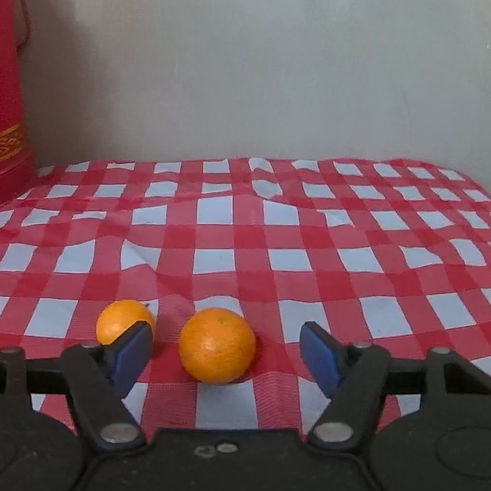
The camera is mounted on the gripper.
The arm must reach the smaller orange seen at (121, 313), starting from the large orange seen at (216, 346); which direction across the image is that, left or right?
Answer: left
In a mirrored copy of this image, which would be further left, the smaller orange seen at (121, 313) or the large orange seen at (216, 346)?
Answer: the large orange
